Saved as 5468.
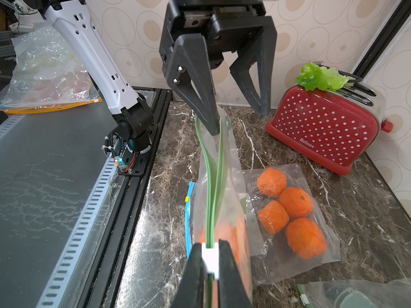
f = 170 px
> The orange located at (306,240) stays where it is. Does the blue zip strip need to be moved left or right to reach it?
right
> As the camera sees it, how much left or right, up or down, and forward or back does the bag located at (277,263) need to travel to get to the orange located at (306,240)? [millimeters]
49 millimetres to the right, 60 millimetres up, 26 millimetres back
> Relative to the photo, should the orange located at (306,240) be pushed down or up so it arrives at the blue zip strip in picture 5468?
up
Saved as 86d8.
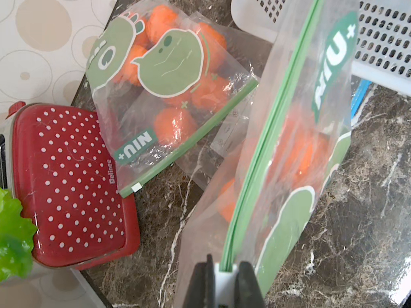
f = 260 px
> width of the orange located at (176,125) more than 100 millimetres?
no
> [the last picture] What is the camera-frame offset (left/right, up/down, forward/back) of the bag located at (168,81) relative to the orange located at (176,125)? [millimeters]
12 millimetres to the left, 64 millimetres up, 4 millimetres forward
